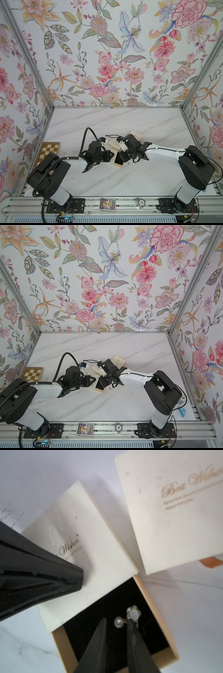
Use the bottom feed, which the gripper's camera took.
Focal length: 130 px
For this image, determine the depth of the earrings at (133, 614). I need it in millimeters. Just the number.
100
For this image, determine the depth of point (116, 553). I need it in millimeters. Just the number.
97
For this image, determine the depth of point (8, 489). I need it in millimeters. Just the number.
180
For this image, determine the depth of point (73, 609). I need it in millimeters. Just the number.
106
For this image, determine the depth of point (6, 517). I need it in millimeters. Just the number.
180
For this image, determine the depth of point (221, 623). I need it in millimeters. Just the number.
107
